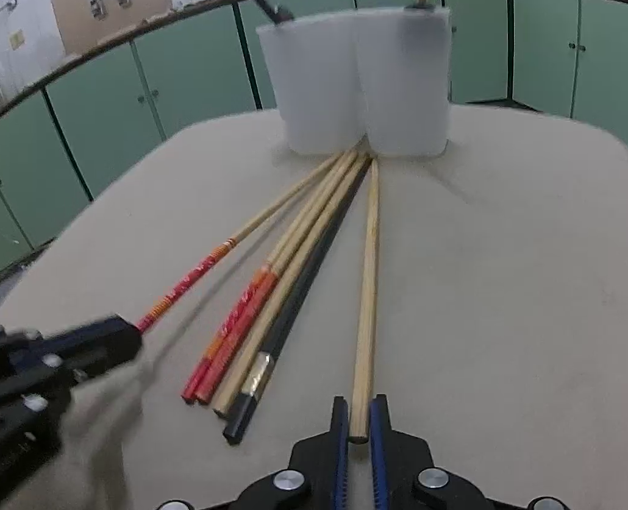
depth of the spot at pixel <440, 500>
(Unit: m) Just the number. 0.063
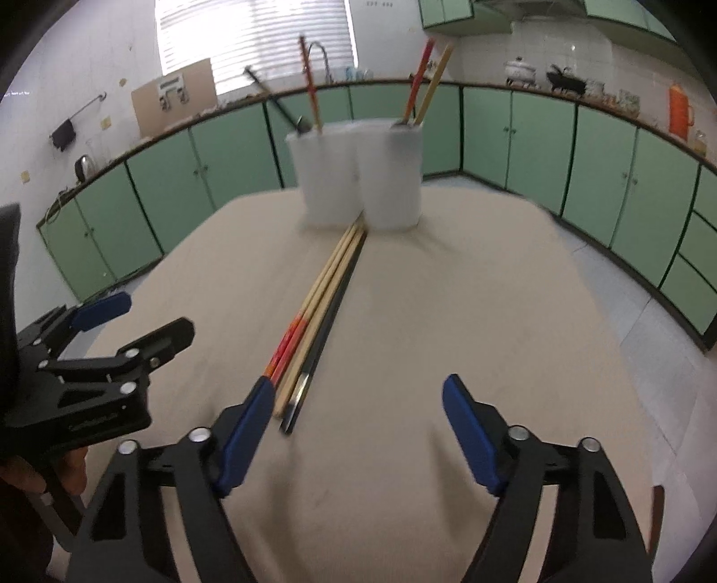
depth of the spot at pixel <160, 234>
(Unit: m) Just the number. 1.330
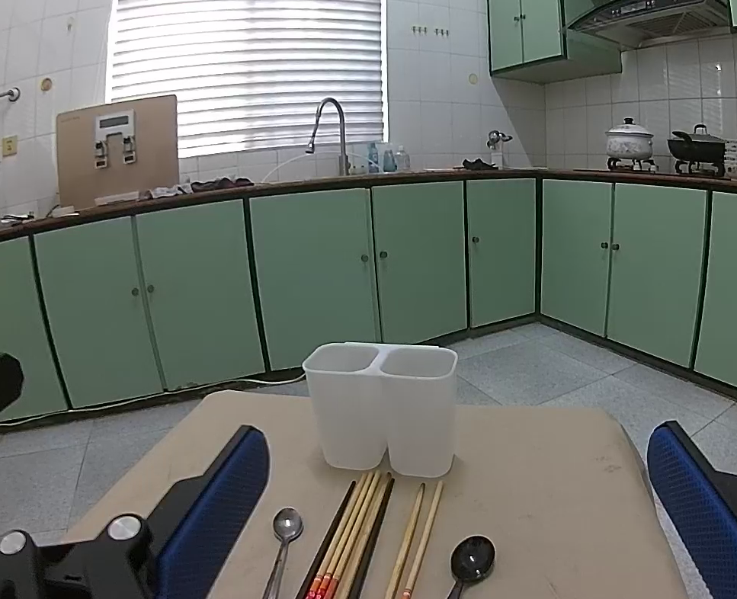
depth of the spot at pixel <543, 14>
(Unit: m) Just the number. 1.944
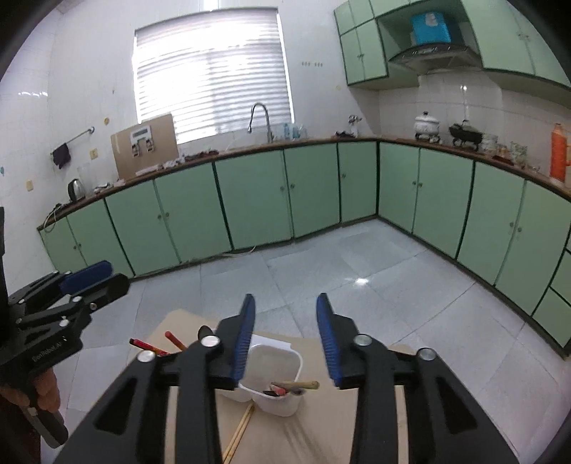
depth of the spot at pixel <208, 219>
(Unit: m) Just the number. 1.497
